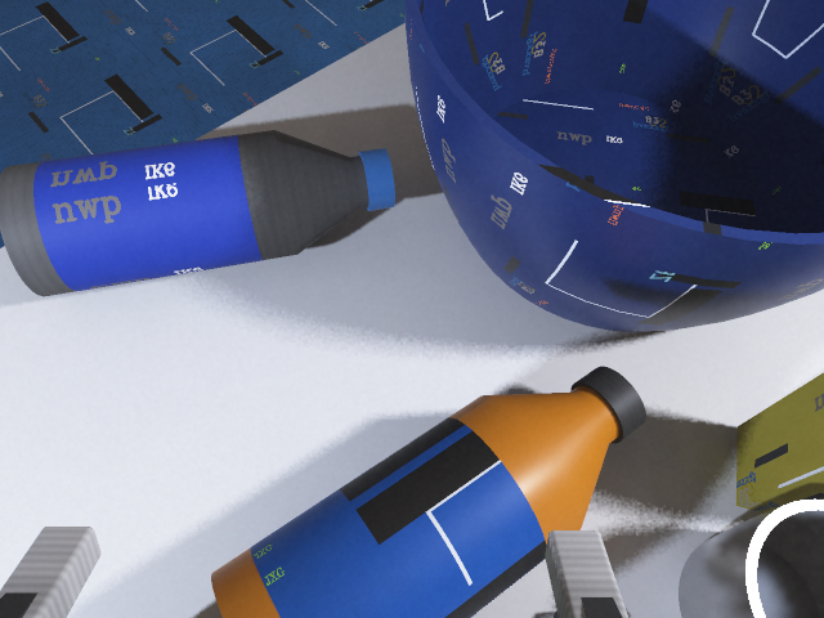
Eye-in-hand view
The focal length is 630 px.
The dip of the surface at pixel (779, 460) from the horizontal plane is 90°.
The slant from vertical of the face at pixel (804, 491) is 0°.
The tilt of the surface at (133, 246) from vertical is 26°.
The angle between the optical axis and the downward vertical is 29°.
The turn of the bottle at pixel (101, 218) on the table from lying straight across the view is 13°.
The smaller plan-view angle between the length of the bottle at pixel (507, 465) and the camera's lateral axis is 34°.
